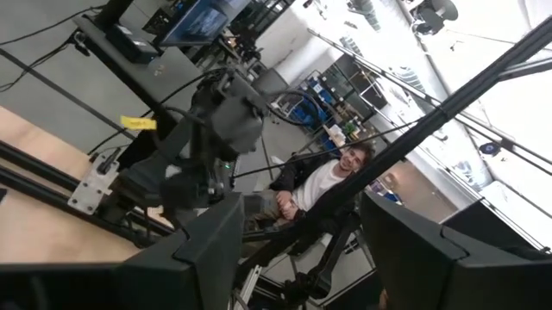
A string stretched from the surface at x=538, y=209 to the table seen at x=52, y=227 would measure 493.2 cm.
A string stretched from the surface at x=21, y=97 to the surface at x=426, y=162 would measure 474.5 cm.
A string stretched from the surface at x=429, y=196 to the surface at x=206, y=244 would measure 470.2 cm.
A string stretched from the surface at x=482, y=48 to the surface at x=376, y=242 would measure 387.1 cm.
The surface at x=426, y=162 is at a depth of 437.3 cm.
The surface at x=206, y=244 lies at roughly 6.6 cm from the camera.
